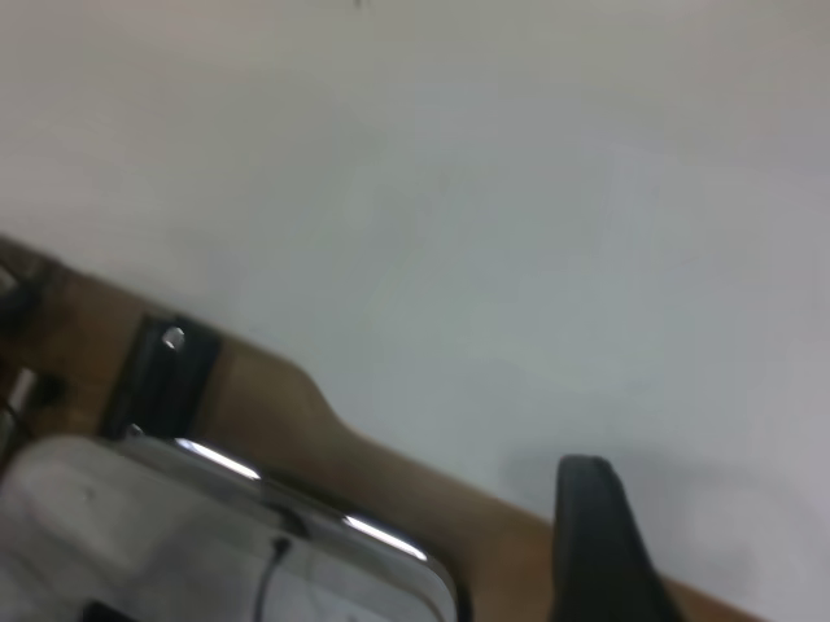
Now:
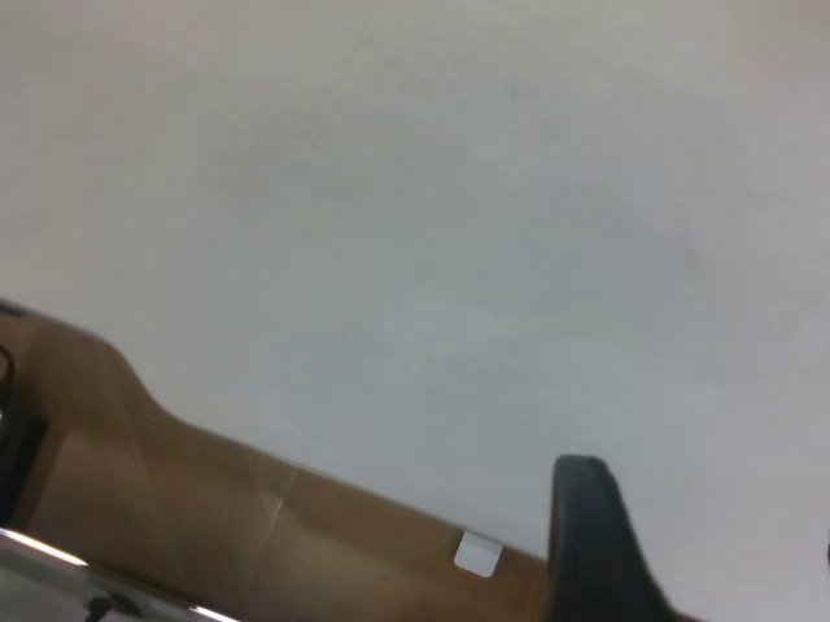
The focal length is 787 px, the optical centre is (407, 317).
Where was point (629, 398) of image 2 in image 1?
[750, 442]
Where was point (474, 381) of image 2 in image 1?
[604, 419]
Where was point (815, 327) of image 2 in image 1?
out of view
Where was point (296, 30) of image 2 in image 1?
[455, 82]
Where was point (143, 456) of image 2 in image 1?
[325, 467]
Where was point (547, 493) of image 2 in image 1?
[666, 523]
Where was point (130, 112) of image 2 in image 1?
[310, 165]
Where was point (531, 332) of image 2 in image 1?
[660, 376]
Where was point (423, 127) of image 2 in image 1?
[569, 177]
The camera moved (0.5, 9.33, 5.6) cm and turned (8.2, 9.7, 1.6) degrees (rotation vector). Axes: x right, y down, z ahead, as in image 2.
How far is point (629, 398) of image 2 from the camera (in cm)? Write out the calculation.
Same point in image 1: (750, 442)
Lens distortion: small
With the camera's turn undone = (750, 442) rotated by (-8.2, -9.7, -1.6) degrees = (614, 543)
Parallax in y = 543 - 398 = 145 px
Pixels from centre = 543 - 317 = 226 px
Depth = (focal length * move down - pixels from centre * move ahead) / parallax = (787 * 9.33 - 226 * 5.6) / 145 = (7342.71 - 1265.6) / 145 = 6077.11 / 145 = 41.9 cm
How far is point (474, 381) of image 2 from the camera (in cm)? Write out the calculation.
Same point in image 1: (604, 419)
Lens distortion: small
With the camera's turn undone = (604, 419) rotated by (-8.2, -9.7, -1.6) degrees = (475, 528)
Parallax in y = 528 - 381 = 147 px
Pixels from centre = 528 - 317 = 211 px
Depth = (focal length * move down - pixels from centre * move ahead) / parallax = (787 * 9.33 - 211 * 5.6) / 147 = (7342.71 - 1181.6) / 147 = 6161.11 / 147 = 41.9 cm
